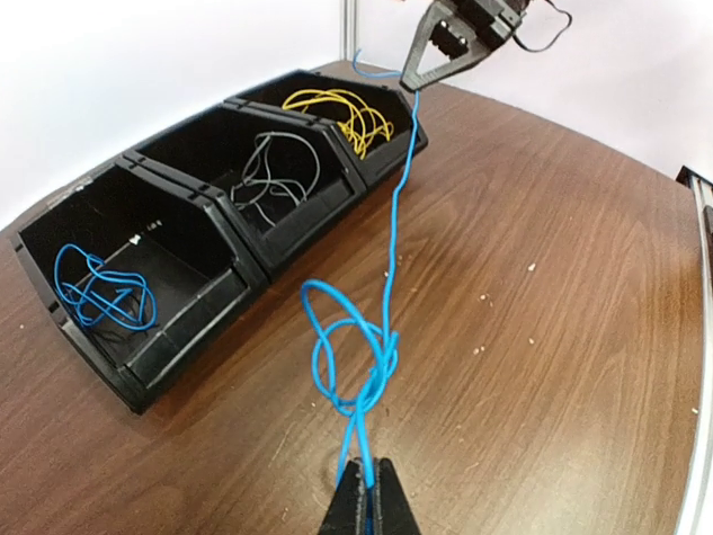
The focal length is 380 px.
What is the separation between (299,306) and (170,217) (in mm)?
118

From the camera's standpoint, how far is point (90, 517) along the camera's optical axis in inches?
5.98

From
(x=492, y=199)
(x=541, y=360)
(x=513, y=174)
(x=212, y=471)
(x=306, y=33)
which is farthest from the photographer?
(x=306, y=33)

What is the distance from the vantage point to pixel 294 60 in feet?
2.155

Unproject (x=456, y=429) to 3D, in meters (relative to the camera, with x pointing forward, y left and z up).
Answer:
(0.203, -0.059, -0.095)

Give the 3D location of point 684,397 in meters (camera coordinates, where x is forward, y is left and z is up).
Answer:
(0.203, -0.252, -0.098)

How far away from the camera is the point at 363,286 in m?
0.281

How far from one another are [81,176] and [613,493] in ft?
2.073

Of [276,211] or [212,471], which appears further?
[276,211]

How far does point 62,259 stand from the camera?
0.254 m

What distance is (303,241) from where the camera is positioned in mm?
268

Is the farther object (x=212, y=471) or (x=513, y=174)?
(x=513, y=174)

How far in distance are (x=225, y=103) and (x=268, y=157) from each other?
7.9 cm

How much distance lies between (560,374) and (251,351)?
210 mm

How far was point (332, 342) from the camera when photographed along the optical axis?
247mm

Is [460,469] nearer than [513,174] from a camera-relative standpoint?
Yes

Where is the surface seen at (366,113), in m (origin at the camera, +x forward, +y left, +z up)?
(0.388, -0.010, 0.167)

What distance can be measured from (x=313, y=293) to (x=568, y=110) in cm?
54.1

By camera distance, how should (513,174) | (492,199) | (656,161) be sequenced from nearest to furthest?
(492,199) → (513,174) → (656,161)

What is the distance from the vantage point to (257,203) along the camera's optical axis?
34.8 centimetres

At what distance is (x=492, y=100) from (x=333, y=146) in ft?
1.362

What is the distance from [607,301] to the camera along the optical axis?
0.888 feet

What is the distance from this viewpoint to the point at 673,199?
1.291ft
